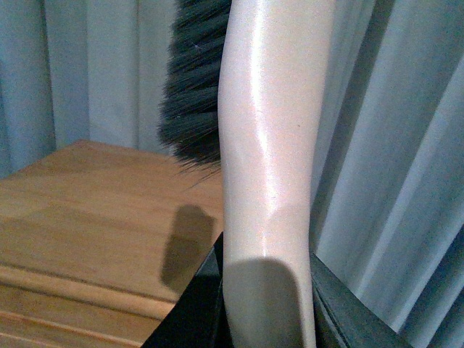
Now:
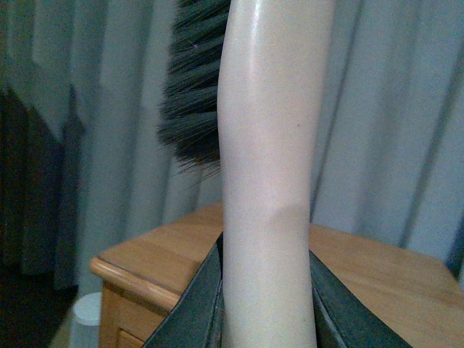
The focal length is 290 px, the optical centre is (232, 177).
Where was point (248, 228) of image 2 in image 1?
moved
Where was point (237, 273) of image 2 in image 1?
moved
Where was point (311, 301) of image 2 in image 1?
on the gripper
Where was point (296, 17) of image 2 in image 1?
moved
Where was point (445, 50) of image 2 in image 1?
out of view
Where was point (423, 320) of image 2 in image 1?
out of view
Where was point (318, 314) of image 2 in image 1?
on the gripper
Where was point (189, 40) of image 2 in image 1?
moved
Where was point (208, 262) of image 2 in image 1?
on the gripper
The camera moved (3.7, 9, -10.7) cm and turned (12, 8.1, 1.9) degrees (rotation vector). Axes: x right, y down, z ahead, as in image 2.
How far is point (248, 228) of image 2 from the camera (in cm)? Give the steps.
Match in image 1: it moved, so can't triangulate
Depth by eye ≈ 7.3 cm
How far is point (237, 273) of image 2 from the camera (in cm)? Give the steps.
Match in image 1: it moved, so can't triangulate
Depth by eye ≈ 7.3 cm
